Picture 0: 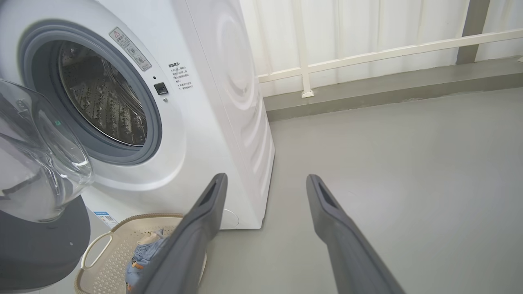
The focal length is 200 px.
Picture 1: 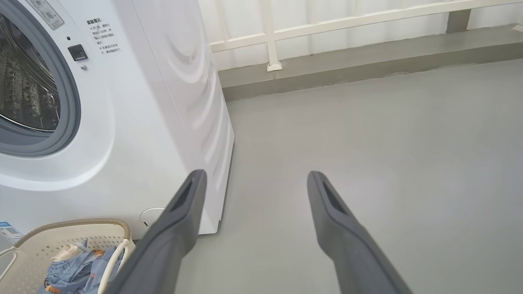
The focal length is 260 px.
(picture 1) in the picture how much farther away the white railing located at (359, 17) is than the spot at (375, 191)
16.0 inches farther.

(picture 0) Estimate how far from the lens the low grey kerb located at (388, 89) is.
Roughly 37.6 inches from the viewpoint.

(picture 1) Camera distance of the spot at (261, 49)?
Roughly 45.5 inches from the viewpoint.

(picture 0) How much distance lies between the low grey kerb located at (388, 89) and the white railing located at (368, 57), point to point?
Just about 7.5 inches.

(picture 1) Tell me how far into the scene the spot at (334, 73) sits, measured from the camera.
Roughly 41.4 inches from the viewpoint.

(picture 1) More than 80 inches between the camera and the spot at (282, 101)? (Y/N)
N

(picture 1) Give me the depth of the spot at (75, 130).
Depth: 17.0 inches.

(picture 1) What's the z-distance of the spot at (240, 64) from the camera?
Its depth is about 47.6 inches.

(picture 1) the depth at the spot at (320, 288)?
Roughly 18.6 inches from the viewpoint.

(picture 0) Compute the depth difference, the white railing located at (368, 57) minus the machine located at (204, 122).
23.6 inches.

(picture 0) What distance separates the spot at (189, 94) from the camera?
The spot at (189, 94) sits about 14.1 inches away.

